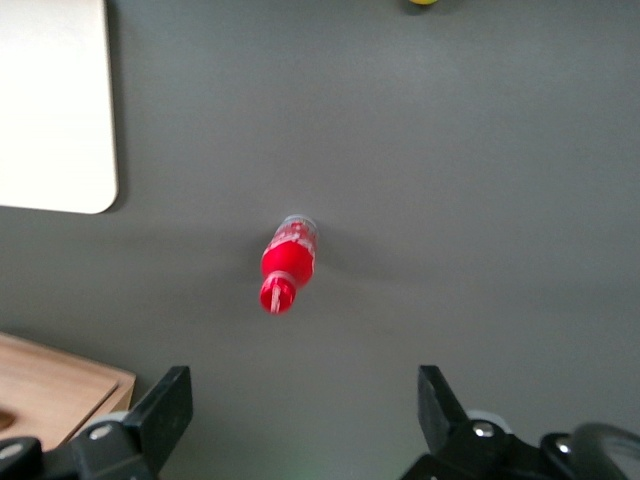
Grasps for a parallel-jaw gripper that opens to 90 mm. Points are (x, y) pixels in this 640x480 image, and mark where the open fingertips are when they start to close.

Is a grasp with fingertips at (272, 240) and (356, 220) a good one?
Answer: No

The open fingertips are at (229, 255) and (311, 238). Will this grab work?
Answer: No

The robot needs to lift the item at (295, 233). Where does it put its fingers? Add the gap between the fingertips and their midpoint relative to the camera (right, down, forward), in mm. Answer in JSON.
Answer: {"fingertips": [[239, 290], [320, 272]], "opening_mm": 69, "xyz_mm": [-37, 34, 318]}

